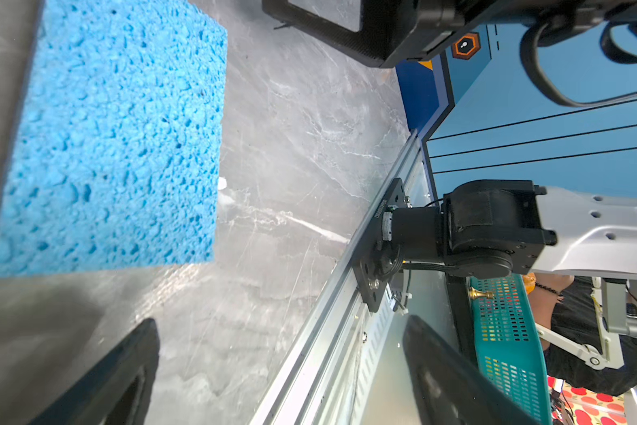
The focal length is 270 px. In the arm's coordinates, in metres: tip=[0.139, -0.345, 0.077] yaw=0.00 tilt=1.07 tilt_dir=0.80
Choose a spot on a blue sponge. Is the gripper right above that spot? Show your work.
Blue sponge: at (110, 187)
Where the gripper would land: (174, 308)
Error right in the picture ≈ -0.039 m
Error up in the picture ≈ 0.049 m
Picture right, in the arm's axes = (cos(yaw), sin(yaw)) = (cos(0.00), sin(0.00)) = (1.000, 0.000)
Picture up, in the arm's axes = (-sin(yaw), cos(yaw)) = (0.000, 1.000)
Move = error right × picture right + error up × picture up = -0.039 × (1.000, 0.000) + 0.049 × (0.000, 1.000) = (-0.039, 0.049) m
Goal = tip + move = (0.139, -0.345) + (-0.039, 0.049) = (0.100, -0.296) m
Length of the move = √((-0.039)² + 0.049²) = 0.063 m
Lined up (within 0.02 m)? 0.063 ≥ 0.02, so no
